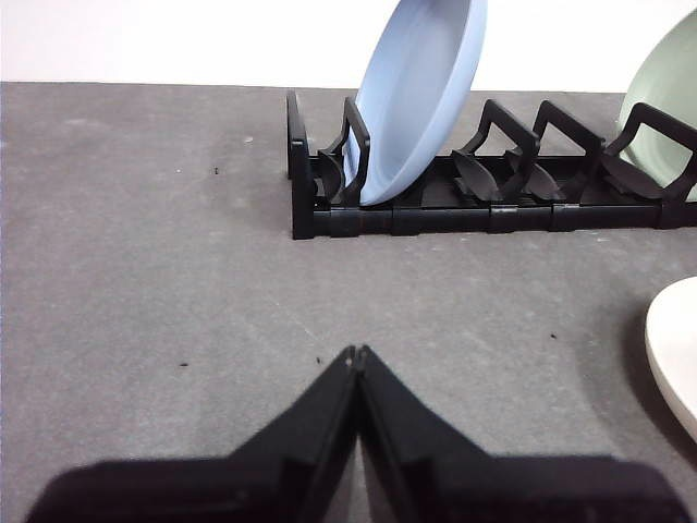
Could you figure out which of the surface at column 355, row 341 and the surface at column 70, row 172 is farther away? The surface at column 70, row 172.
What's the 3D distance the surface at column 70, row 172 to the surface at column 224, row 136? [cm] 15.7cm.
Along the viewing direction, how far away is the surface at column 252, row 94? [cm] 66.7cm.
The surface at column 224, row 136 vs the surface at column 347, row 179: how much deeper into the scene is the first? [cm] 11.3cm.
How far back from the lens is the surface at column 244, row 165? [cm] 48.3cm.
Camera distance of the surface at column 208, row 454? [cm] 22.8cm.
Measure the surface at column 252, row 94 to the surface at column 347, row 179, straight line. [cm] 31.7cm.
